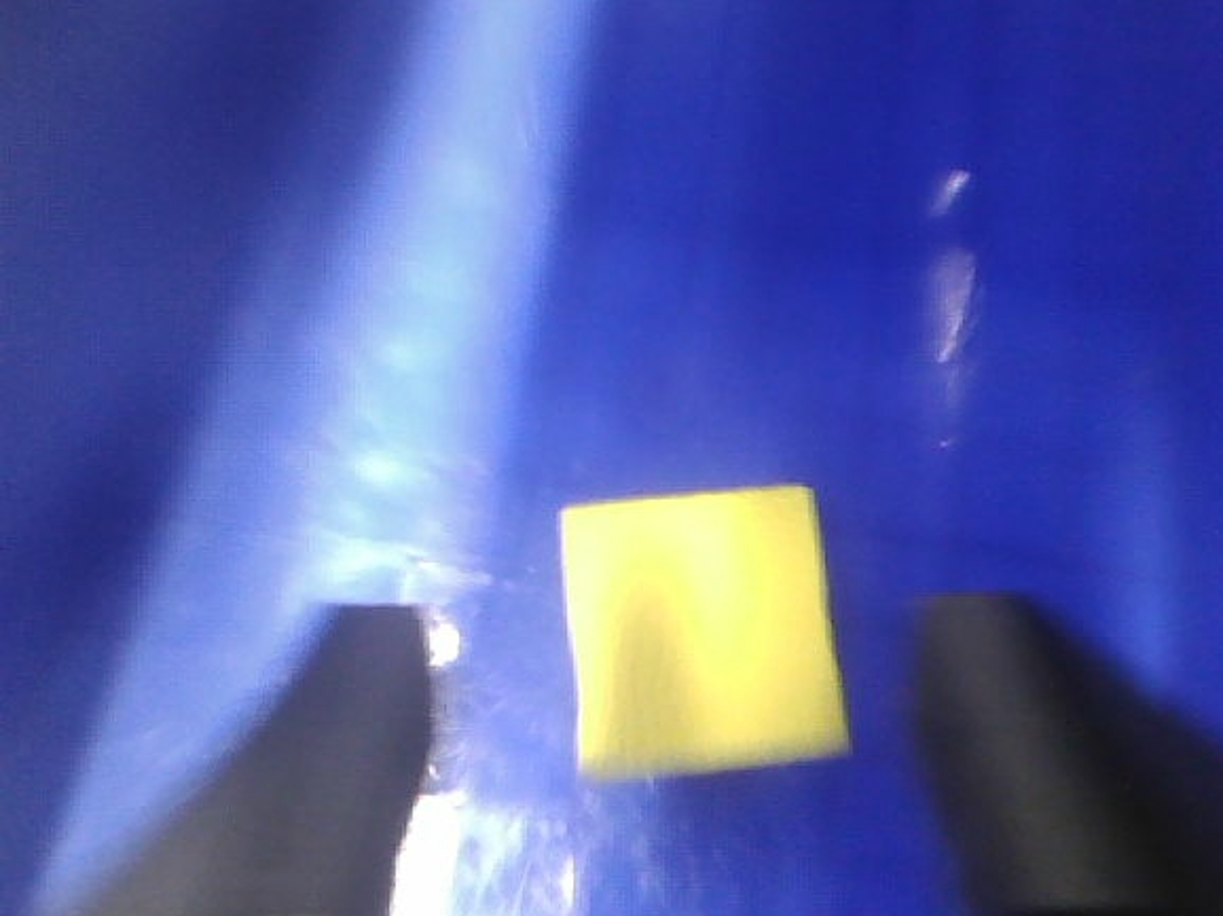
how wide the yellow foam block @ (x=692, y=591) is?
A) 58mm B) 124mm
A
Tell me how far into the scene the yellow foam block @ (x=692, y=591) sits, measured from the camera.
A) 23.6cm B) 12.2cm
A
